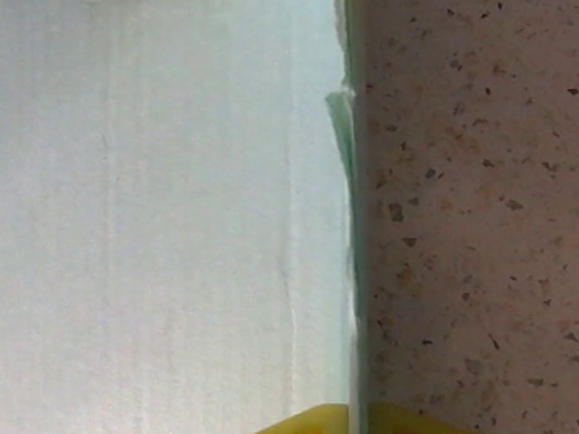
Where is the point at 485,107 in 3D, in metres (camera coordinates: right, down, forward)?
(0.048, -0.027, 0.152)

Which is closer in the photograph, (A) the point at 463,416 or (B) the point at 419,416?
(B) the point at 419,416

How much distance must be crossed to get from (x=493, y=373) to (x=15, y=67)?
0.13 m

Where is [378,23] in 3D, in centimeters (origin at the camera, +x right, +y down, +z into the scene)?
(2.3, -4.9, 15.8)

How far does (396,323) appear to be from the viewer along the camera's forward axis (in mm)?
148

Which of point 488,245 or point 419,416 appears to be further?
point 488,245

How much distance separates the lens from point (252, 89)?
5.26 inches

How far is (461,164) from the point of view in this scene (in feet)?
0.50

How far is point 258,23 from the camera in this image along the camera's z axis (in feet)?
0.44

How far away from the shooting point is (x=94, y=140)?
139mm

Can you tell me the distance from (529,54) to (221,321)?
0.10 m

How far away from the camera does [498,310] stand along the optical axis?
0.14 m

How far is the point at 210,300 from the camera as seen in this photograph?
0.444ft

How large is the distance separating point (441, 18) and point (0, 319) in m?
0.12

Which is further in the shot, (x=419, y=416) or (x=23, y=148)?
(x=23, y=148)

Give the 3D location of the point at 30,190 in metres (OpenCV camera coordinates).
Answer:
(-0.055, -0.006, 0.141)

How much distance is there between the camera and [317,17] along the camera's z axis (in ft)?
0.43

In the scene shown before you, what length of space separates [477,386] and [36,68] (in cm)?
12.1

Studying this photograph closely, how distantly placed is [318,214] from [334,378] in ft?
0.11

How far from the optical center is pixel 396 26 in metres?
0.16

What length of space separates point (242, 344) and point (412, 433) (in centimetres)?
5.9
